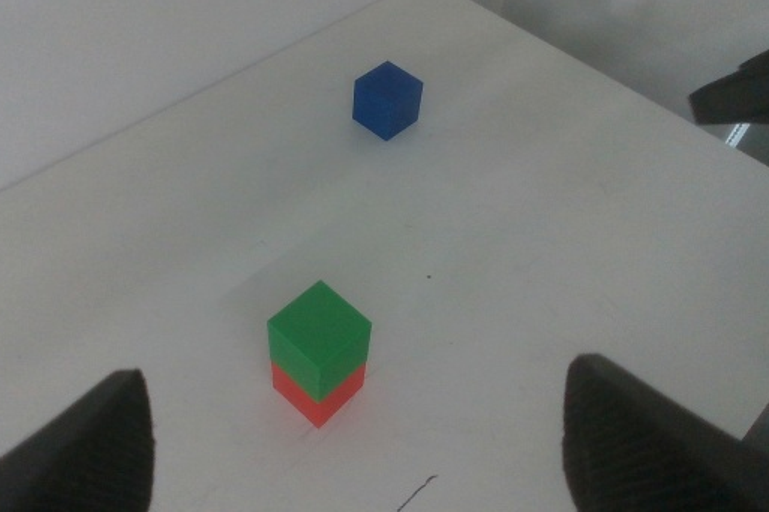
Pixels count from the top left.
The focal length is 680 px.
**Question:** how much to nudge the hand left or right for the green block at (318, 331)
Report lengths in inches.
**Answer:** Left: 0.7 inches

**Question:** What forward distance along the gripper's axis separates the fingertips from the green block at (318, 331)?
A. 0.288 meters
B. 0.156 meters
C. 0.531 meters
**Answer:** A. 0.288 meters

